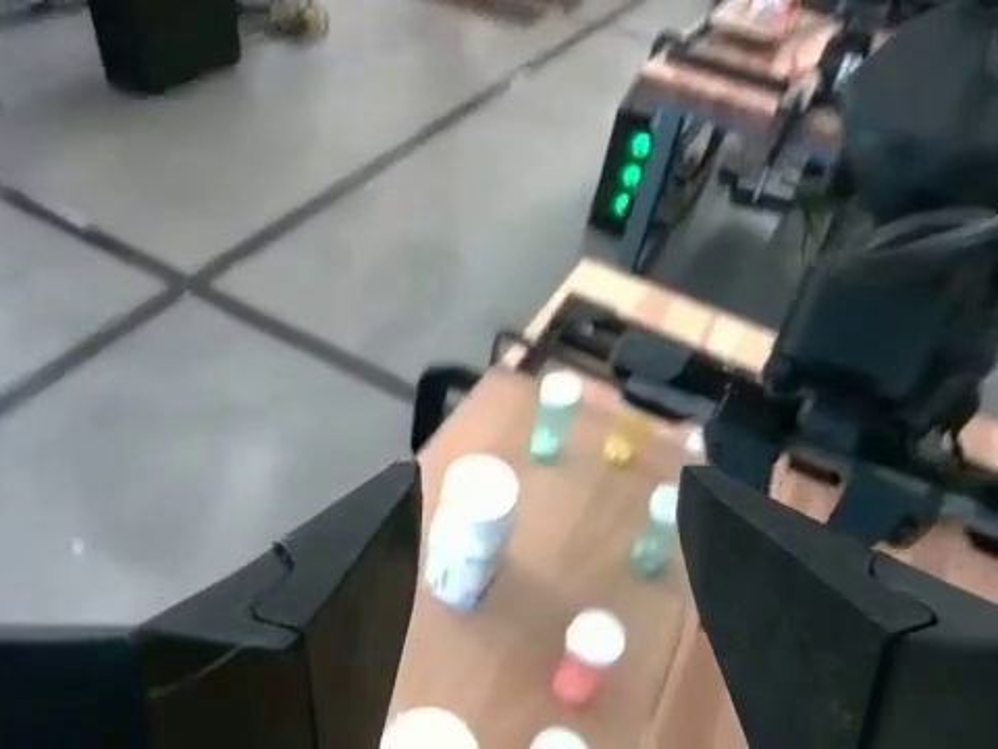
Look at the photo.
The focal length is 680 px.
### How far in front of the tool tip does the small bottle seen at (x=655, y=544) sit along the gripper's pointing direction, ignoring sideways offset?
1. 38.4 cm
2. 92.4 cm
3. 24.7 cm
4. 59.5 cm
3

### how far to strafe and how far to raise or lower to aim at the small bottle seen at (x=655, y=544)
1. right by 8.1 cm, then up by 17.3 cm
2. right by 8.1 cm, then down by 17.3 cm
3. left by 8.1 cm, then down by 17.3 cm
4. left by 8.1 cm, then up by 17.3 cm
2

